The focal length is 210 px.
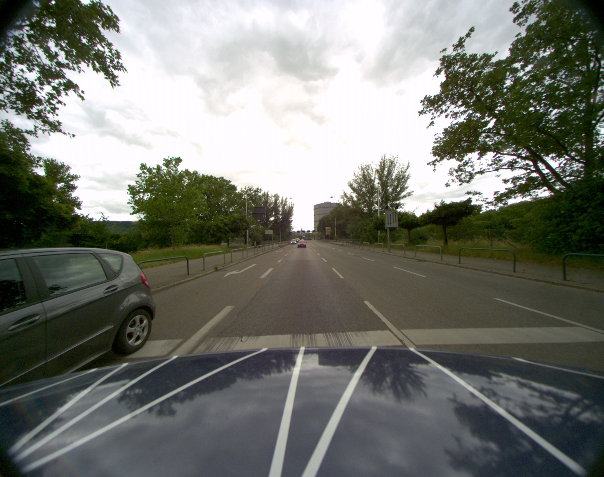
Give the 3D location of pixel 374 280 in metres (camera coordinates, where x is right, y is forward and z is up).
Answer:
(2.91, 8.66, -1.63)

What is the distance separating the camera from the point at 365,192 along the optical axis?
4744 centimetres

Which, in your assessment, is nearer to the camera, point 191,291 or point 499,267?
point 191,291

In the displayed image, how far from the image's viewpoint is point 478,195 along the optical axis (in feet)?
45.6

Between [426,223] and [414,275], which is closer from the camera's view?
[414,275]

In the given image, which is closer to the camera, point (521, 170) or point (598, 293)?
point (598, 293)

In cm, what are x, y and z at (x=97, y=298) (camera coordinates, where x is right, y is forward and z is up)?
(-257, 265, -72)

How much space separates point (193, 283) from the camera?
357 inches

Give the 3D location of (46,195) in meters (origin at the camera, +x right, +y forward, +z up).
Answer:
(-8.17, 6.76, 1.46)

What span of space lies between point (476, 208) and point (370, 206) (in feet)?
88.6

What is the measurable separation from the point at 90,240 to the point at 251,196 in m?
38.4

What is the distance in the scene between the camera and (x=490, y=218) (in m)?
76.2

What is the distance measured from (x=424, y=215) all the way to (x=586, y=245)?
34.5 feet

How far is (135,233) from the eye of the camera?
94.1 ft

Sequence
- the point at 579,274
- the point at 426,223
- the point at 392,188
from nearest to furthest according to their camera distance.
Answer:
the point at 579,274
the point at 426,223
the point at 392,188

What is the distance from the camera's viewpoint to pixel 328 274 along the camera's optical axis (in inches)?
410

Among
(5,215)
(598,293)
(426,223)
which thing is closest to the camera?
(598,293)

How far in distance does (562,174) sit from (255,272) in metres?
18.0

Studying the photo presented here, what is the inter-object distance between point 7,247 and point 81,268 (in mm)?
10145

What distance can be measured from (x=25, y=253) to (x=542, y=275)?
1970 cm

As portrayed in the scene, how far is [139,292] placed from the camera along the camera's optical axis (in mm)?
3334

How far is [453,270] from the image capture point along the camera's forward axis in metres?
10.9

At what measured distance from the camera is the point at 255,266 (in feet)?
45.8
